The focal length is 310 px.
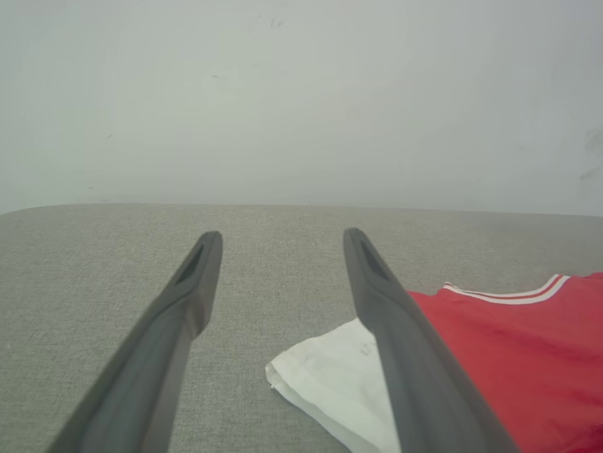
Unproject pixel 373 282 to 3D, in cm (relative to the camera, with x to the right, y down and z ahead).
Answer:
(1.9, 1.5, 8.1)

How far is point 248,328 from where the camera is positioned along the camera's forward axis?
0.249 meters

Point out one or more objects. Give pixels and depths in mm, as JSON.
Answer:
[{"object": "garment", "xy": [555, 352], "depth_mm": 242}]

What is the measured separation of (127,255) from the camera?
1.051 feet

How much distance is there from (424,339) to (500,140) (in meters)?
0.731

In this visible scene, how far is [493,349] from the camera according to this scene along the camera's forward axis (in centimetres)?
24.6

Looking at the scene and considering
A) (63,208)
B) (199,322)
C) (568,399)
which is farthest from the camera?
(63,208)

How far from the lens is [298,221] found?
0.418m

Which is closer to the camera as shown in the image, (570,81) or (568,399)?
(568,399)

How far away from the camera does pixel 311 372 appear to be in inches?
8.52

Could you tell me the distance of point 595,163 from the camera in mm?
693

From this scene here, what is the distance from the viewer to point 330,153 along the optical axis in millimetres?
623

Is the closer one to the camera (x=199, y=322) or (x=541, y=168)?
(x=199, y=322)

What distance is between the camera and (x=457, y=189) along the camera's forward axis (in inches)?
27.25

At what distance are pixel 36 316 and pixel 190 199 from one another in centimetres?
42.4

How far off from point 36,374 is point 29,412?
0.090 feet

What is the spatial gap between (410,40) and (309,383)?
1.891 feet

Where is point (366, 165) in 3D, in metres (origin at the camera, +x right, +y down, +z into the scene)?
(0.135, -0.127, 0.643)
